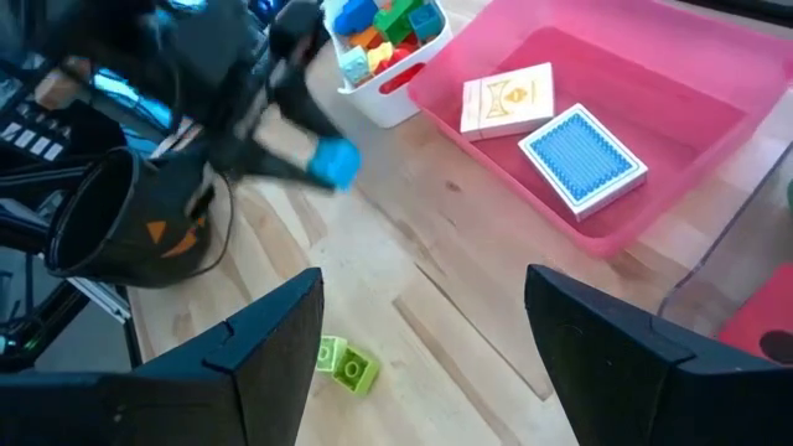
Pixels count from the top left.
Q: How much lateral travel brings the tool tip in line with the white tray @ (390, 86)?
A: Left 16 millimeters
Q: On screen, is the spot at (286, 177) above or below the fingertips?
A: Above
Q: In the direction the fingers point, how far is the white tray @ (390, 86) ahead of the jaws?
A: About 375 millimeters
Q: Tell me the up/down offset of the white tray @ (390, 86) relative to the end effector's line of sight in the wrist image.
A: Up 37 millimeters
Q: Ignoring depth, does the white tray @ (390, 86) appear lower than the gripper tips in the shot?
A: No
